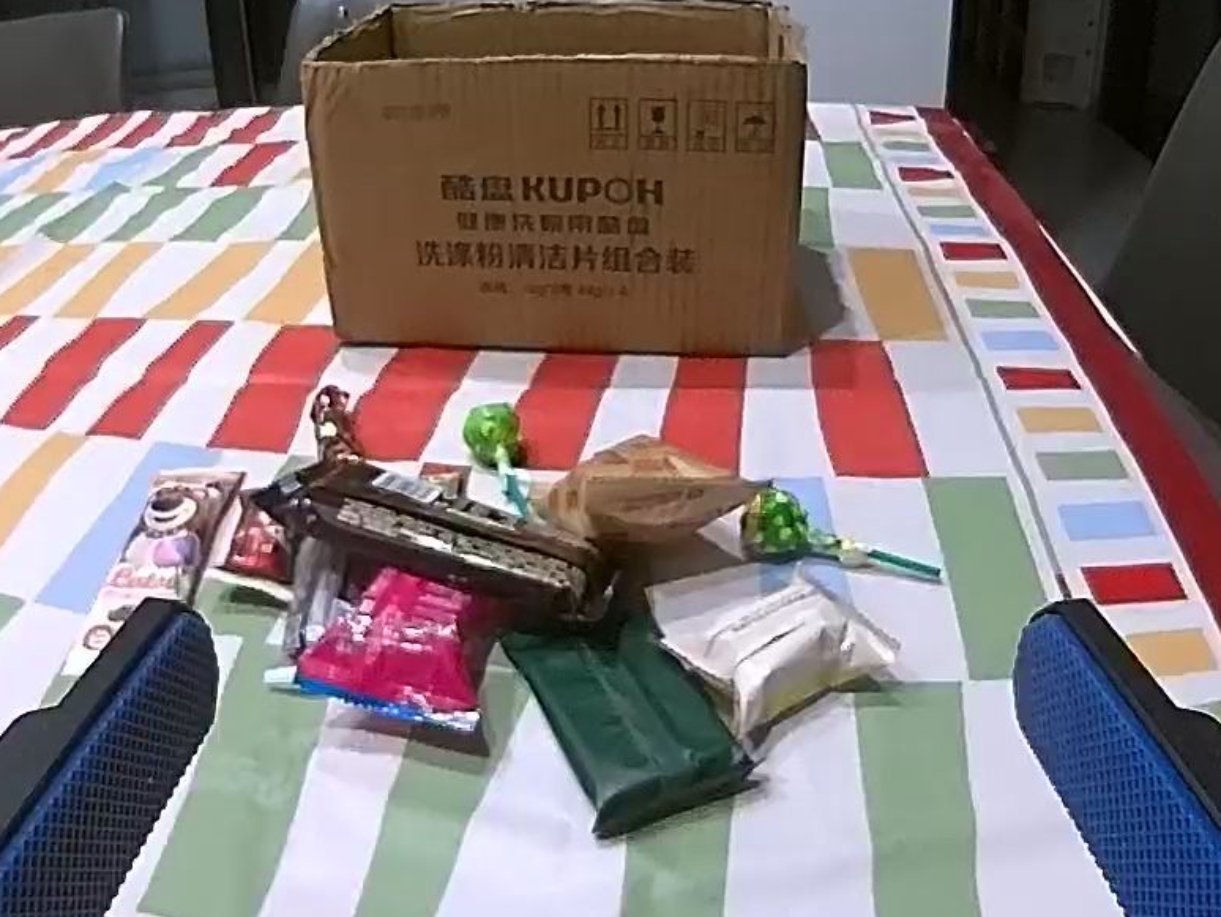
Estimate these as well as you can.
- How far back from the lens is the cardboard box @ [571, 172] (centimetres)?
- 43.9 centimetres
- Do you know how wide the cardboard box @ [571, 172] is (centimetres)?
- 23.0 centimetres
- Compute the norm of the vector from the cardboard box @ [571, 172] to the white sachet @ [773, 649]. I need it in centimetres.
- 24.0 centimetres
- Compute the depth of the white sachet in camera coordinates. I need it in centimetres.
- 28.0 centimetres
